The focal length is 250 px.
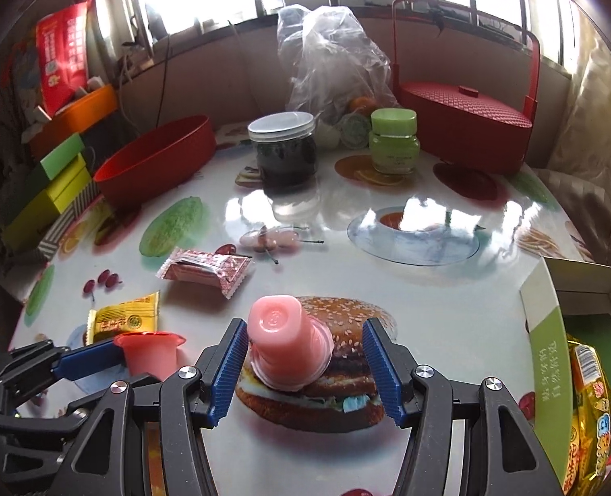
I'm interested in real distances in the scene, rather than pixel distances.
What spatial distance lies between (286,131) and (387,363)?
0.686 ft

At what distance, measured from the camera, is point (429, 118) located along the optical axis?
0.806ft

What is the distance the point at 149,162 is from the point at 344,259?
10.24 inches

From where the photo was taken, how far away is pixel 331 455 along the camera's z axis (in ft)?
0.29

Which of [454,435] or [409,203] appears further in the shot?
[409,203]

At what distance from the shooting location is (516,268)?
0.14 meters

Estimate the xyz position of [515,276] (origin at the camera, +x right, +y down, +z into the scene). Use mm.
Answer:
(161, 20, 139)

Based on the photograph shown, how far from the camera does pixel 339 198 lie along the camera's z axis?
0.729 feet

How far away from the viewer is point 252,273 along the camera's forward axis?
17.5 centimetres

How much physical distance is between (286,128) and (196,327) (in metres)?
0.19

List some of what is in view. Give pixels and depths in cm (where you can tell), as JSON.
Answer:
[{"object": "green-and-white box", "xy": [546, 348]}, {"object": "pink jelly cup", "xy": [290, 344], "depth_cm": 9.8}]

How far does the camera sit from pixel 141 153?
14.84 inches

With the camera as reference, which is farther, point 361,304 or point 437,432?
point 361,304

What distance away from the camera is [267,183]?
256mm

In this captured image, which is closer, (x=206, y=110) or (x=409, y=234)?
(x=409, y=234)

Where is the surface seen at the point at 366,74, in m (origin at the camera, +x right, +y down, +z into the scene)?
(0.077, -0.222, 0.252)

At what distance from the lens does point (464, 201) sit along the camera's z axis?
8.02 inches

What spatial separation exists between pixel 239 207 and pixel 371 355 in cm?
18.5
